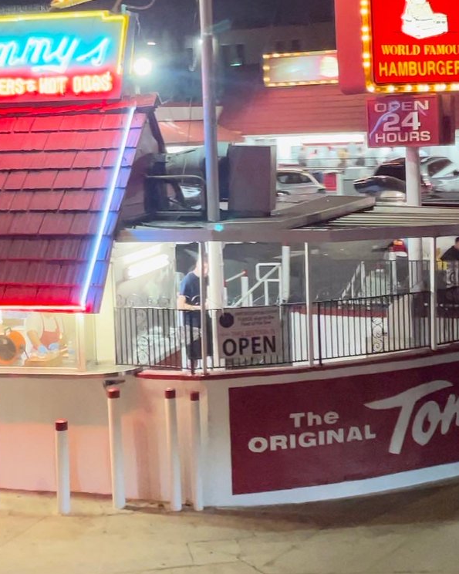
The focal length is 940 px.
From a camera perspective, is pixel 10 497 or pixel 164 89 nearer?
pixel 10 497

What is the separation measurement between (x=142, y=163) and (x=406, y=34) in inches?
197

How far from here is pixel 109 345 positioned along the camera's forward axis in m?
9.84

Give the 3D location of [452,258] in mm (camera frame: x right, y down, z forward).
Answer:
(3716, -488, 15798)

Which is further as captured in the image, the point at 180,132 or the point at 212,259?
the point at 180,132

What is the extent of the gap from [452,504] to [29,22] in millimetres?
7182

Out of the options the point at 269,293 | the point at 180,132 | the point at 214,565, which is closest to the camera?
the point at 214,565

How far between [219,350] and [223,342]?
4.6 inches

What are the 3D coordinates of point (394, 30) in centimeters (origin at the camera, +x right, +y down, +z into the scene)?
(238, -369, 1343)

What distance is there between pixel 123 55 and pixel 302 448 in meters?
4.84

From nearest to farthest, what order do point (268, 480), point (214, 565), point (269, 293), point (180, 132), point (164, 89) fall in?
1. point (214, 565)
2. point (268, 480)
3. point (269, 293)
4. point (180, 132)
5. point (164, 89)

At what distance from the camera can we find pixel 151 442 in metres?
9.41

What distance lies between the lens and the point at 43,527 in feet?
28.6

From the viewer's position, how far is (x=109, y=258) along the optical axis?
944 cm

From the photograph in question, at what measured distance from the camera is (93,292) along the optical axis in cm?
925

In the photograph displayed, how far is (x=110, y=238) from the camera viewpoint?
9500mm

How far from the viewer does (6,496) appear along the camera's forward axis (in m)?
9.57

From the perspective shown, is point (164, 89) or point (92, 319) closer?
point (92, 319)

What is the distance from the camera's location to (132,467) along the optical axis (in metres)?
9.48

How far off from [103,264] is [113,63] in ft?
8.75

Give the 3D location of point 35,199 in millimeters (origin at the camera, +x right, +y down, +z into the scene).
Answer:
(-2109, -953, 10135)

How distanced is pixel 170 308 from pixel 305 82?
2288 cm

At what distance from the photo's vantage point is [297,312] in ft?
35.5
